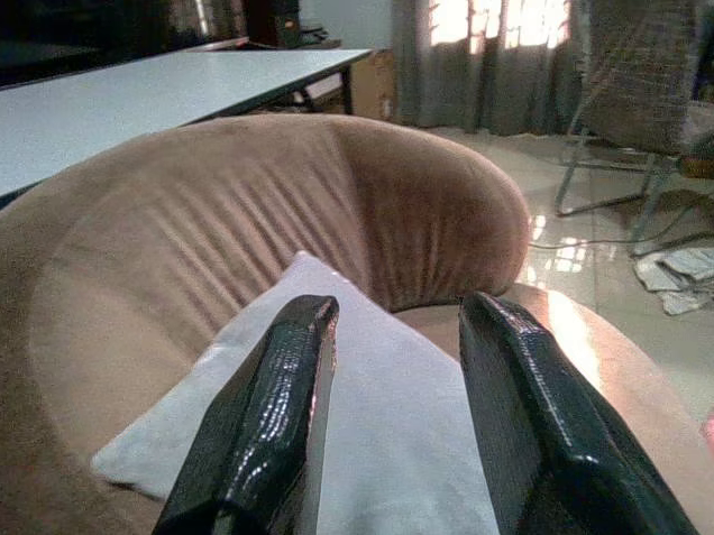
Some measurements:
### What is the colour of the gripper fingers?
Black.

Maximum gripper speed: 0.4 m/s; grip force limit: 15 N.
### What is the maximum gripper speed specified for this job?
0.4 m/s.

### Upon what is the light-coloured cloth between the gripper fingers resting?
The cloth is resting on a brown cushioned seat.

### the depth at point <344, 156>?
roughly 73.3 centimeters

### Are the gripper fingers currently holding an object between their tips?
No, they are not.

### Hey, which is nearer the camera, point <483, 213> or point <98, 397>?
point <98, 397>

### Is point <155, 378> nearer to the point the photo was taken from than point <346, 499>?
no

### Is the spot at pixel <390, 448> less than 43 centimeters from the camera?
yes

